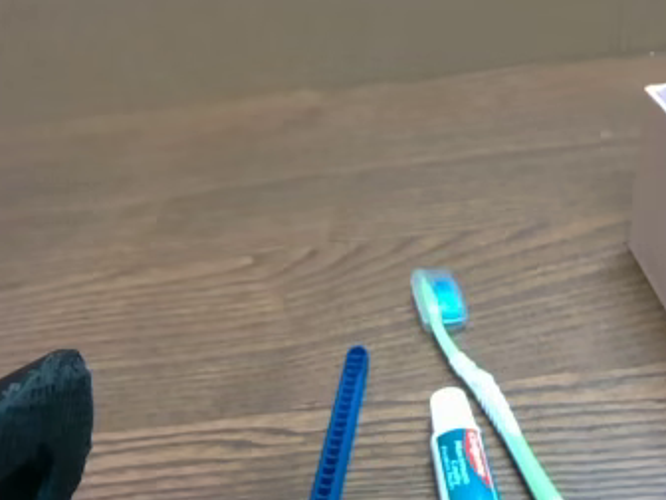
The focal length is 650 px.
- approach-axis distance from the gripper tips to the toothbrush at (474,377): 145 mm
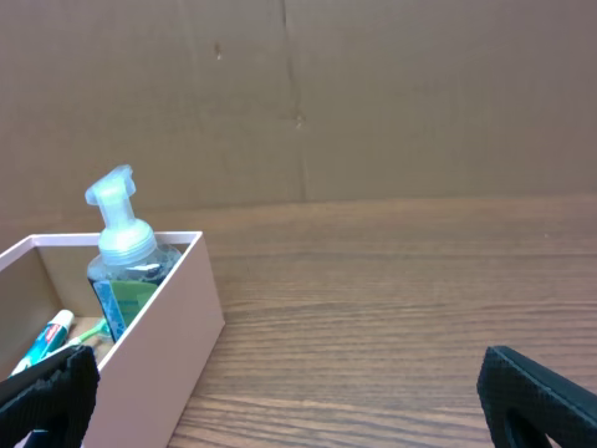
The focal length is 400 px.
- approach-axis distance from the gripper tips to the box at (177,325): 174 mm
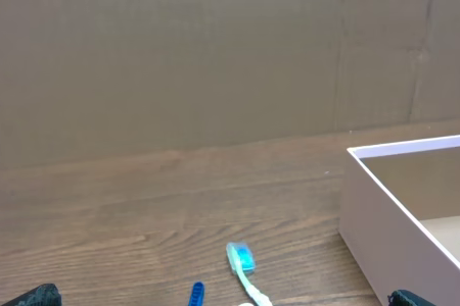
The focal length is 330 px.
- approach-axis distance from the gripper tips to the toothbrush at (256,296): 148 mm
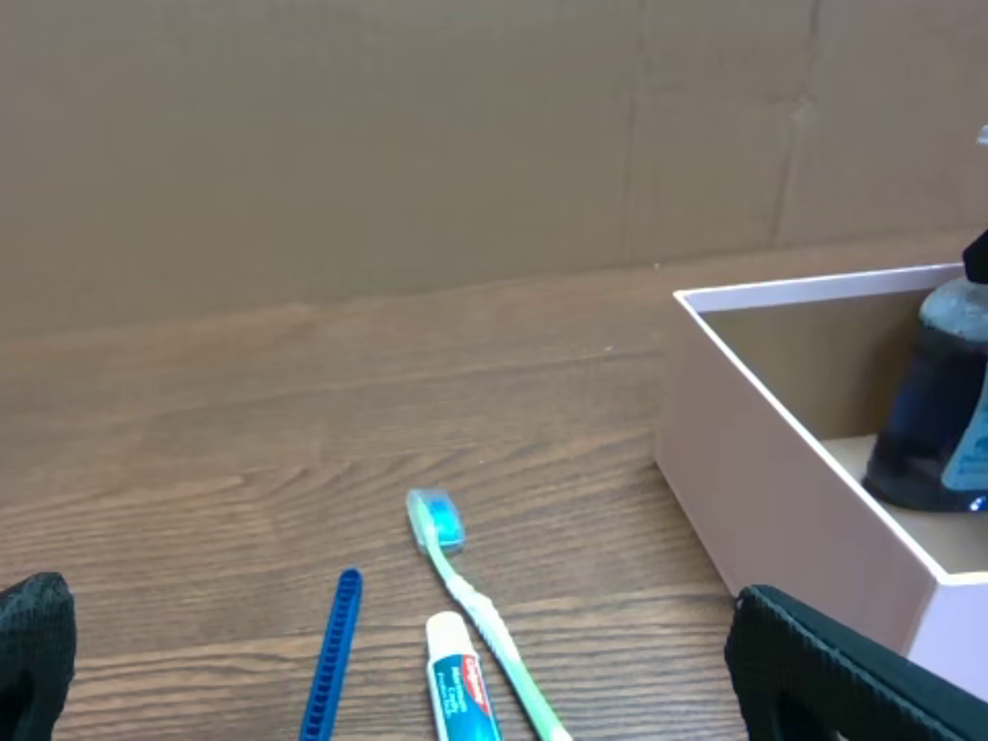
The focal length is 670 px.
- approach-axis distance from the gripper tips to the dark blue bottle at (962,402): 184 mm
